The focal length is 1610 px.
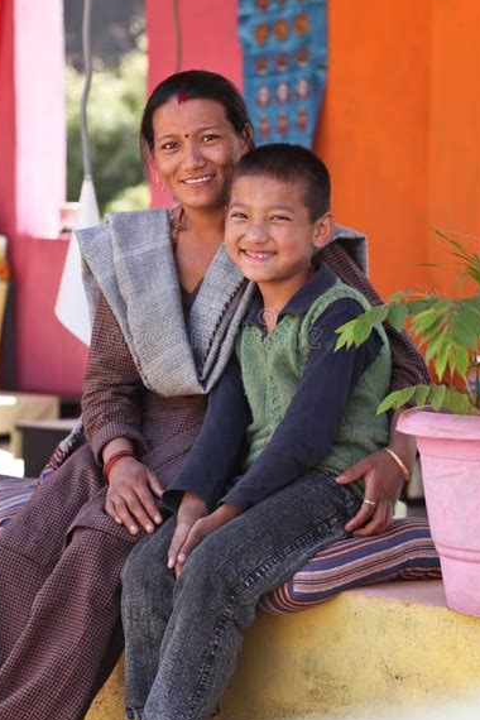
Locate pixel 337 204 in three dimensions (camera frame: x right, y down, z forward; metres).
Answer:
(0.39, -0.62, 6.44)

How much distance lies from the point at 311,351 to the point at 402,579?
44 centimetres

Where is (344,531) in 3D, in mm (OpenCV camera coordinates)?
(186, 305, 2890)

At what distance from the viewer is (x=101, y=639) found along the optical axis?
296cm

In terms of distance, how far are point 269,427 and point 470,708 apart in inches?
25.9

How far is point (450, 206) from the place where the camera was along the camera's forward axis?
19.3 ft

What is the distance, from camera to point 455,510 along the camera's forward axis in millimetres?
2557

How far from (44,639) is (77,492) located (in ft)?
1.11

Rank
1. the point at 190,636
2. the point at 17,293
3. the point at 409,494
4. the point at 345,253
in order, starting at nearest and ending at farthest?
1. the point at 190,636
2. the point at 345,253
3. the point at 409,494
4. the point at 17,293

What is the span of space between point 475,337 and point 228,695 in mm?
957

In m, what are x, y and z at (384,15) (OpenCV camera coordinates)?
(0.56, -1.33, 6.20)

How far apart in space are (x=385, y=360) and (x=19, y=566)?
81cm

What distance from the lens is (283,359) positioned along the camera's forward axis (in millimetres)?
3008

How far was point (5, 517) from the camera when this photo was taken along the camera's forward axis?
3.29m

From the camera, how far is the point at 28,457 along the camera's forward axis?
232 inches

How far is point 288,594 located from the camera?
279 cm

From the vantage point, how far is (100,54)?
63.2ft

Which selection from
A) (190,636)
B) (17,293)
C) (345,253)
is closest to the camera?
(190,636)

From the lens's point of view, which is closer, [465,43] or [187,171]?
[187,171]

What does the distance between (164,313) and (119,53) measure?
636 inches

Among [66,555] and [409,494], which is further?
[409,494]

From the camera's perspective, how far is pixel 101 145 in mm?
19106

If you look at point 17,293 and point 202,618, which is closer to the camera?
point 202,618
